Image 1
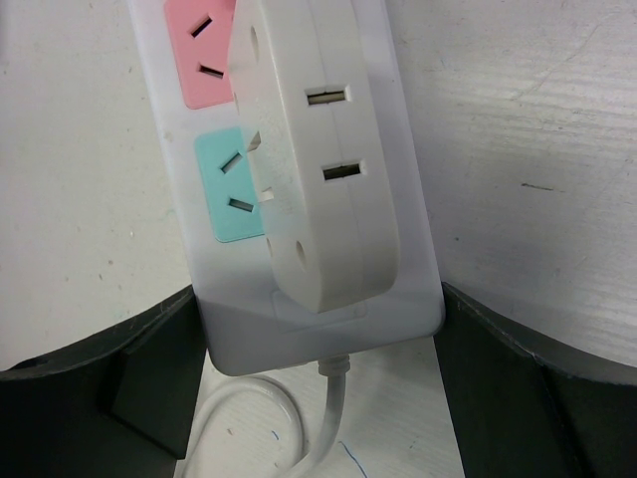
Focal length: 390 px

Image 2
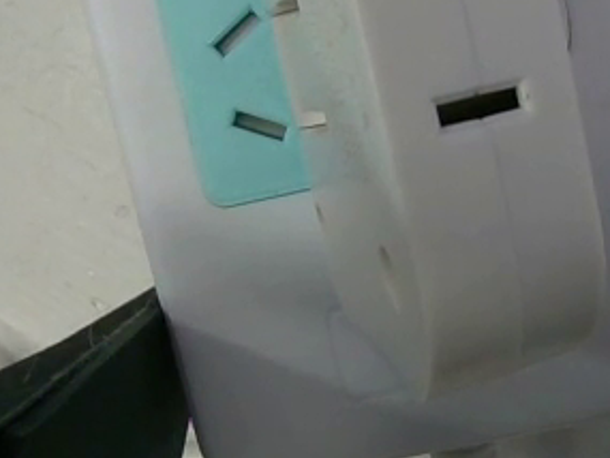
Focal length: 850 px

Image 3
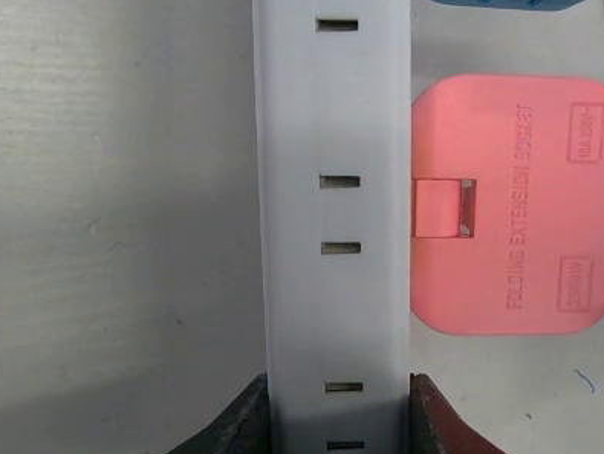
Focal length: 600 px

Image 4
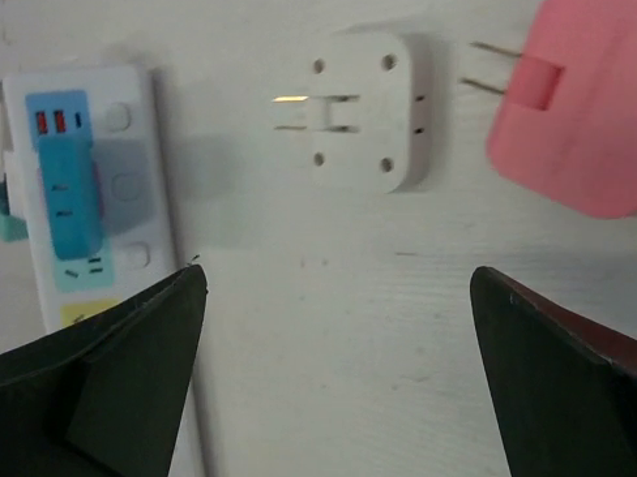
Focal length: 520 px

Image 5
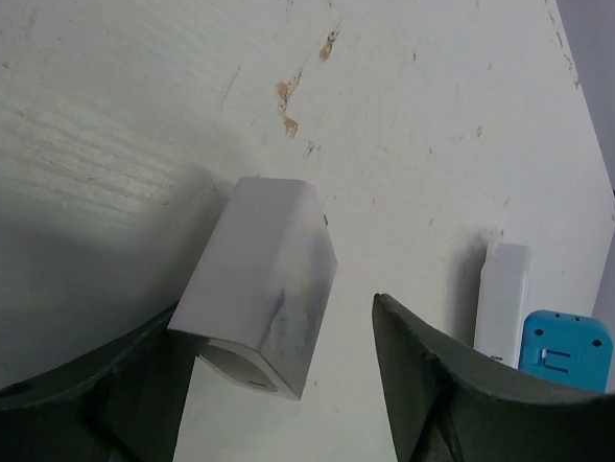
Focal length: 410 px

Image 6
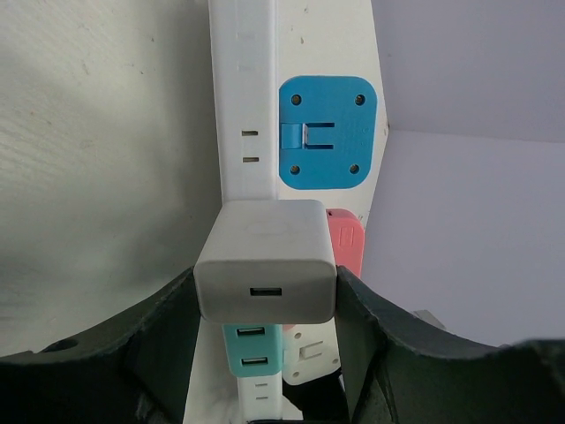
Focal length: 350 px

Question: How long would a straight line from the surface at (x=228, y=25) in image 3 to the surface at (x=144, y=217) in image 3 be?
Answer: Roughly 2.4 inches.

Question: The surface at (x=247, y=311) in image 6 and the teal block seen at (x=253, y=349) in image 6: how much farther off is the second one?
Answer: 1.5 inches.

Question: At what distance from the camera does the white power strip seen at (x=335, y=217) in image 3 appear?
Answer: 4.6 inches from the camera.

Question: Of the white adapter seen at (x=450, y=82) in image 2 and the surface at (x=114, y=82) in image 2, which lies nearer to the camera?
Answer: The white adapter seen at (x=450, y=82) in image 2 is closer to the camera.

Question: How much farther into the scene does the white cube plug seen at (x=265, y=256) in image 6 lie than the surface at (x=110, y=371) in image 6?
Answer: That's about 2.5 inches.

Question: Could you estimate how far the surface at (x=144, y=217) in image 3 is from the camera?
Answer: Estimated at 6.7 inches.

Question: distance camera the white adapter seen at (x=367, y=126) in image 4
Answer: Roughly 8.1 inches.

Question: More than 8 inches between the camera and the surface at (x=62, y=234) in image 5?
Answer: no

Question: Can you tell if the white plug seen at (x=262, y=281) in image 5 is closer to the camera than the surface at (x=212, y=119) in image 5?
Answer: yes

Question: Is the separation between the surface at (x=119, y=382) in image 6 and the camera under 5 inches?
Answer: yes

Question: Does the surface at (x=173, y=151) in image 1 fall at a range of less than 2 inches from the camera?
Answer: no

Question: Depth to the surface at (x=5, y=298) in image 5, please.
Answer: I'd say 4.4 inches.

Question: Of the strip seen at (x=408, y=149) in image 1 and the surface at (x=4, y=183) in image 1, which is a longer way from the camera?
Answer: That's the surface at (x=4, y=183) in image 1.

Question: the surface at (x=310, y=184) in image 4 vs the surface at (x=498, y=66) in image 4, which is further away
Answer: I think the surface at (x=310, y=184) in image 4.

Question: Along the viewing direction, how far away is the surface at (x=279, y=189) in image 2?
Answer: Close to 4.8 inches.

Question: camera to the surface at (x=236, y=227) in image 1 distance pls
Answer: 4.8 inches or so.

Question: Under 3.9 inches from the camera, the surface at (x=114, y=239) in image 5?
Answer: no

